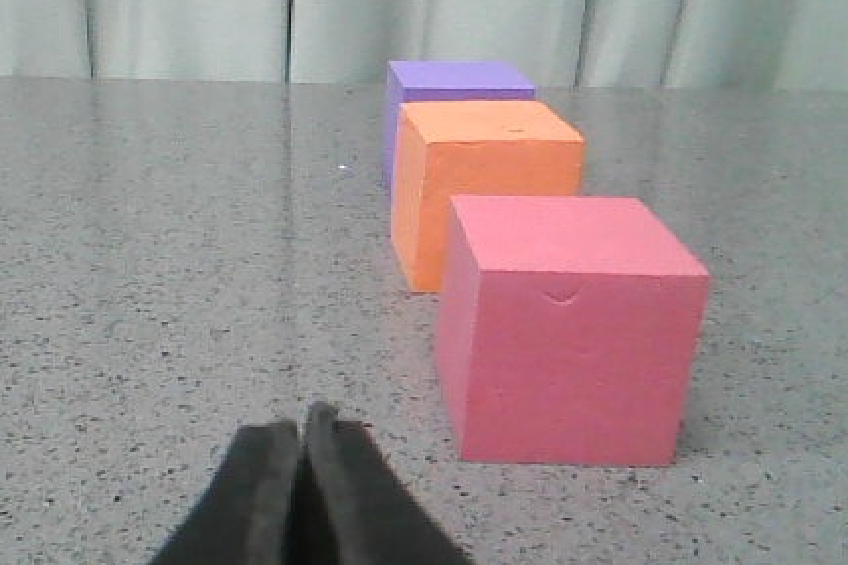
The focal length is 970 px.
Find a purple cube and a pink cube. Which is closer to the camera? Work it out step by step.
Purple cube: pixel (412, 80), depth ~ 45.6 cm
Pink cube: pixel (570, 311), depth ~ 25.3 cm
Compare the depths: 25.3 < 45.6
Closer to the camera: pink cube
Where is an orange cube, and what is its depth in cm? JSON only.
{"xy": [487, 147], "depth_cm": 35.4}
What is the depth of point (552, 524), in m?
0.25
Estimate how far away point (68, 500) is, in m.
0.25
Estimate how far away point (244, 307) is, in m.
0.36
